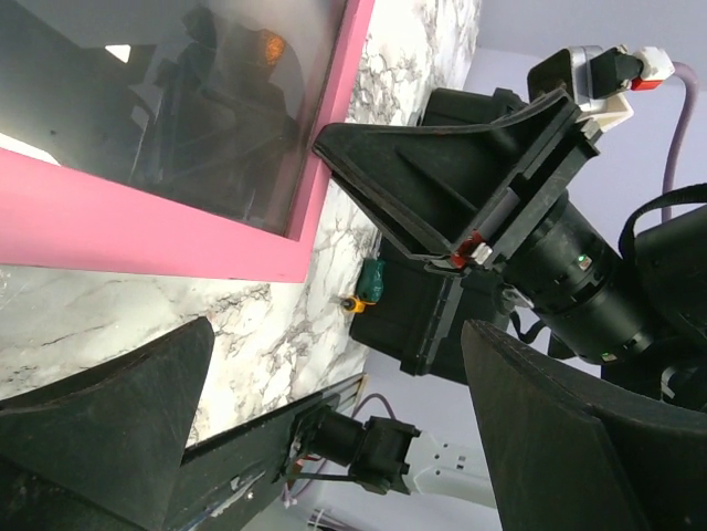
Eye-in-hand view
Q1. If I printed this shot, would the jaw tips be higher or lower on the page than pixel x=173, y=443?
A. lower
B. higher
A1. B.

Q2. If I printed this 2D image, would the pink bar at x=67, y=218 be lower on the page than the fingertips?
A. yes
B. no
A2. B.

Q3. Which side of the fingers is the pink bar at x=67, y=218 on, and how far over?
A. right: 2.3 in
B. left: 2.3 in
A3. B.

